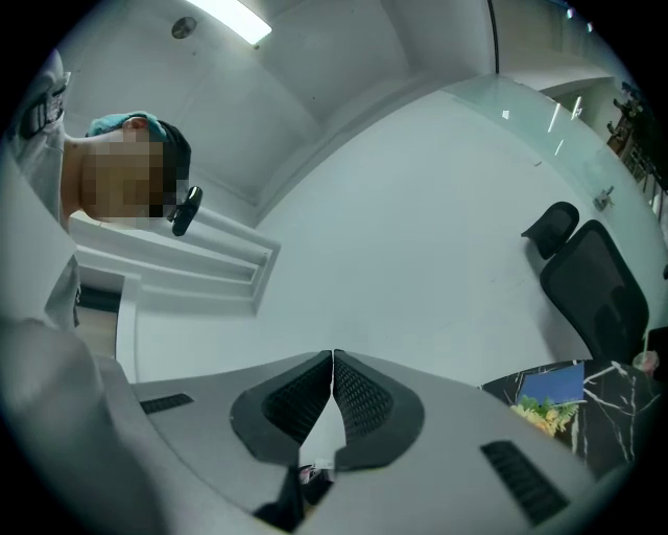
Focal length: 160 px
Input: Please tell me the depth of pixel column 414, row 343 as seen from the camera. Give it in m. No need to be exact.
Output: approx. 0.65 metres
Input: I need to know which is nearer the camera, pixel column 333, row 235 or pixel column 351, row 326.
Output: pixel column 351, row 326
Input: What's the distance to pixel column 371, row 142 from the camera position (m)? No need to be exact.
Output: approx. 1.05 metres
Input: At what distance from the camera does pixel column 326, row 285 appear (m)? No need to be exact.
Output: approx. 0.98 metres
Input: does pixel column 429, row 371 exceed 0.4 metres in distance from the camera
(yes/no)
Output: yes
Input: How far is pixel column 271, row 275 from me, looking through this camera (m)? No need to be exact.
Output: approx. 1.28 metres
Input: What's the as-the-crow-flies distance from pixel column 429, row 371 to pixel column 414, row 343 (m)? No need to be exact.
Output: approx. 0.15 metres
